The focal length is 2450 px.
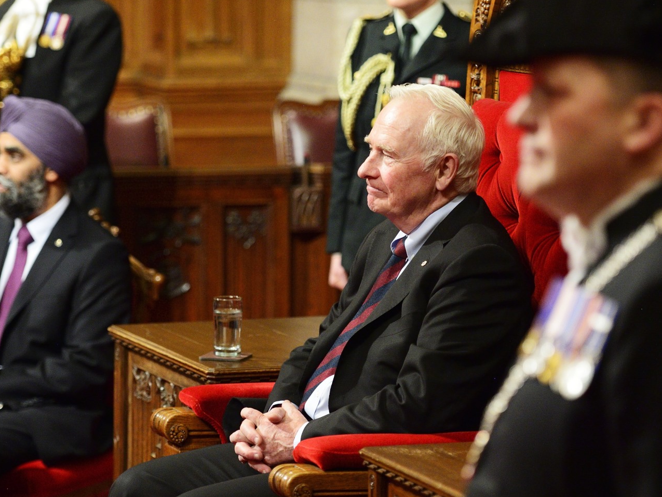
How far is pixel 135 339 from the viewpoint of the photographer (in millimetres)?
6223

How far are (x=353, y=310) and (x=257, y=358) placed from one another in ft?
2.00

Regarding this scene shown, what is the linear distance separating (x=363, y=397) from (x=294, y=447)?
0.20 m

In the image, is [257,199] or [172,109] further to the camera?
[172,109]

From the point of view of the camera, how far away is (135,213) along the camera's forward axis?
33.6 ft

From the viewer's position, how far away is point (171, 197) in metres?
10.4

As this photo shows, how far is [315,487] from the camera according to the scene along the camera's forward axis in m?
4.26

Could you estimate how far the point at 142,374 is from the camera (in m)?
6.28

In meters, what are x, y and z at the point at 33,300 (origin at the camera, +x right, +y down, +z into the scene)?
(-0.85, 0.15, 6.96)

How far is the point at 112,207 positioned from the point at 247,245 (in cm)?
180

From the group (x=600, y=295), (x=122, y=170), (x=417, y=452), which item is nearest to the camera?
(x=600, y=295)

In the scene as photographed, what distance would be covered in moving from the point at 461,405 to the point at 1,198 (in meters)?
2.91

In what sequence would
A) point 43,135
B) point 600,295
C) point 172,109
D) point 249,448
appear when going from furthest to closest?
point 172,109 → point 43,135 → point 249,448 → point 600,295

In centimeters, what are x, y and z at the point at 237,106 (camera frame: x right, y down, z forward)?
(-57, -85, 1471)

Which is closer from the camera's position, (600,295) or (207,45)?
(600,295)

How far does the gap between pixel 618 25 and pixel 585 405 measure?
1.08ft

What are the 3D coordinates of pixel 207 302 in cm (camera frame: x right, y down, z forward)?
(-53, 23, 1045)

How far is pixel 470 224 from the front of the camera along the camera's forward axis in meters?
4.92

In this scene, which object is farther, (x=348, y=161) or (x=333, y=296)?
(x=333, y=296)

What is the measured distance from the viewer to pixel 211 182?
10.5 meters

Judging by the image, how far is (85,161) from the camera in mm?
7542

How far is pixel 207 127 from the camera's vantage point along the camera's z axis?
48.2 ft

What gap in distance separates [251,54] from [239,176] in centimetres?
431
